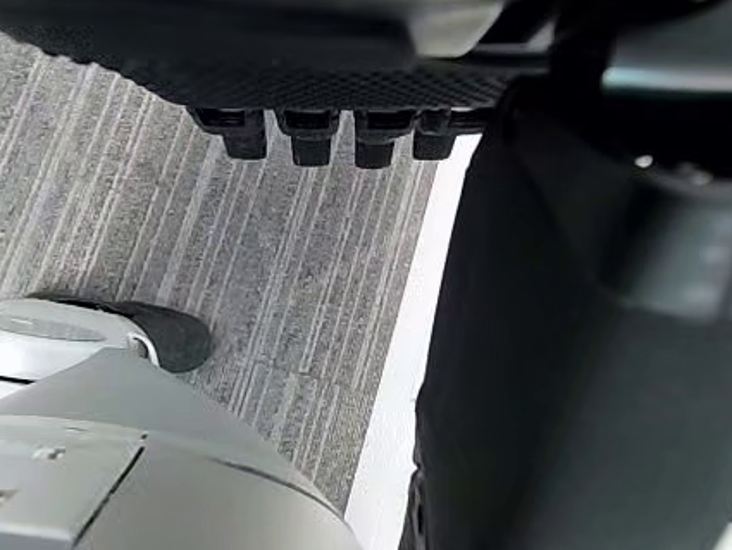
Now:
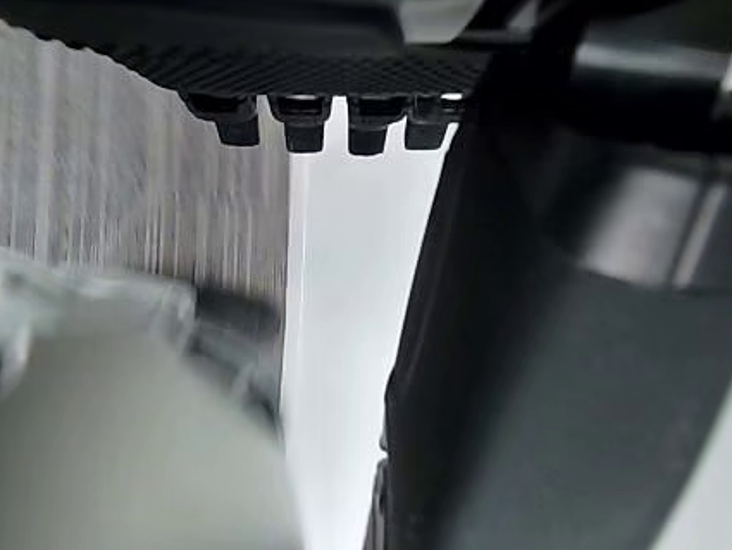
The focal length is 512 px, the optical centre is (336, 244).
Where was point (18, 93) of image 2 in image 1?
[154, 235]
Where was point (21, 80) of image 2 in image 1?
[161, 223]
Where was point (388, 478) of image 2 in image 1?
on the gripper
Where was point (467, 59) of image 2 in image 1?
on the gripper
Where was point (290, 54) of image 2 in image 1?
on the gripper
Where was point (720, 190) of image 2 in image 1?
on the gripper
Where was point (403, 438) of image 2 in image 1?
on the gripper
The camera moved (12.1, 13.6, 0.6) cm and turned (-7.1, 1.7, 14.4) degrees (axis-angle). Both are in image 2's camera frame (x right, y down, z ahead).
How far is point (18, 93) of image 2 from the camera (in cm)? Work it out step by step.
Match in image 1: (154, 235)
Lens distortion: small
With the camera's turn undone = (154, 235) rotated by (7.1, -1.7, -14.4) degrees = (132, 220)
Disparity in y = 220 − 93 = 127 px
Pixels from centre = 220 − 244 = -24 px
Depth = (focal length × move down − pixels from centre × move ahead) / disparity = (512 × 13.6 − (-24) × 0.6) / 127 = (6963.2 − (-14.4)) / 127 = 6977.6 / 127 = 54.9 cm
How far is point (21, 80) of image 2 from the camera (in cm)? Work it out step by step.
Match in image 1: (161, 223)
Lens distortion: small
With the camera's turn undone = (161, 223) rotated by (7.1, -1.7, -14.4) degrees = (135, 206)
Disparity in y = 206 − 80 = 126 px
Pixels from centre = 206 − 244 = -38 px
Depth = (focal length × move down − pixels from centre × move ahead) / disparity = (512 × 13.6 − (-38) × 0.6) / 126 = (6963.2 − (-22.8)) / 126 = 6986 / 126 = 55.4 cm
